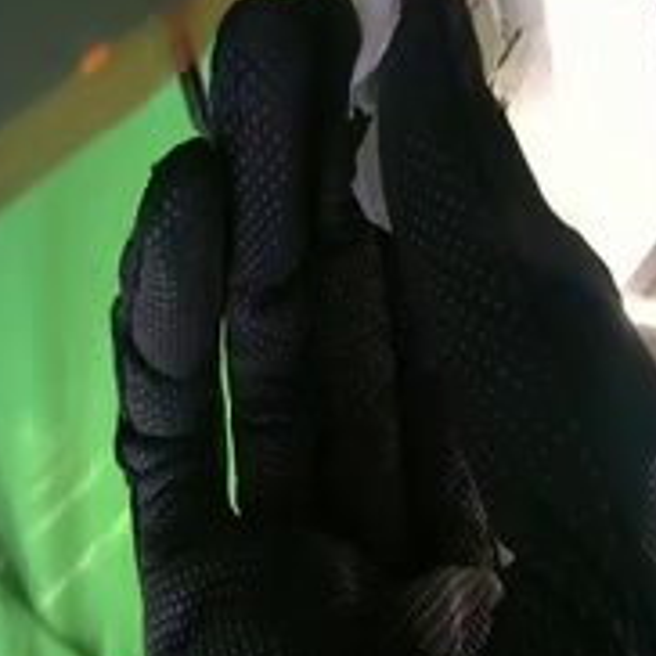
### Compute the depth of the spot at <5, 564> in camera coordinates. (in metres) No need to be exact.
about 1.10 metres

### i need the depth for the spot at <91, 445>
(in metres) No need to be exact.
about 1.17 metres

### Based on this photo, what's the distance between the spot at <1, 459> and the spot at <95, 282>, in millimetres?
about 350 millimetres

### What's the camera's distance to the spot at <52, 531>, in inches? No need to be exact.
about 45 inches

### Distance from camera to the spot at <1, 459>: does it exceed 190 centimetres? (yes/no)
no

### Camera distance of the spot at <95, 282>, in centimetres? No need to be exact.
about 115 centimetres

